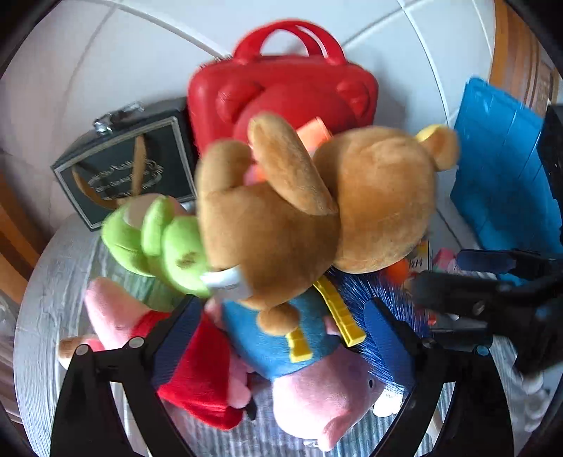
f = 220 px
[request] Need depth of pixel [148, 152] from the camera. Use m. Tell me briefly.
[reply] Somewhere near 0.27 m.
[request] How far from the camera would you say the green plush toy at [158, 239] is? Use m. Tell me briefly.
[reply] 0.17 m from the camera.
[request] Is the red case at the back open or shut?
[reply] The red case is shut.
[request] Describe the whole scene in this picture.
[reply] A heap of colourful soft toys lies on a striped cloth, with a large brown plush on top and green, pink, red and blue ones around it. Behind the heap are a red case and a dark box against a pale wall, with something blue on the right. Black gripper parts come in from the bottom and right edges.
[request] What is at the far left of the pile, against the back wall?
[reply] A dark box with light edging
